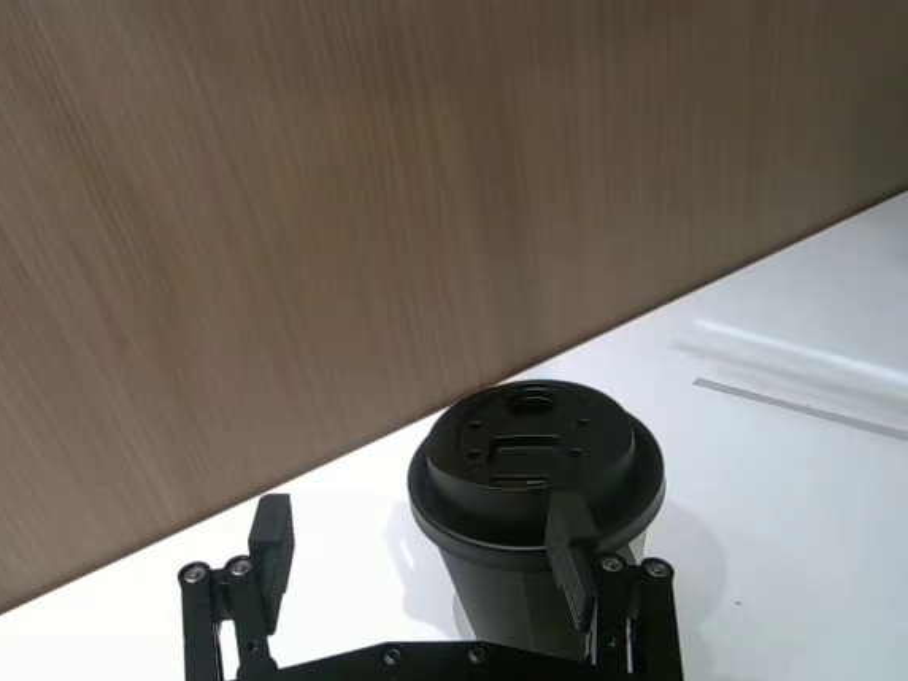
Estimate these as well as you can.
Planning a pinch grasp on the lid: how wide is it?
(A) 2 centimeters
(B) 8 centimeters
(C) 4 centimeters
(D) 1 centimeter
(B)
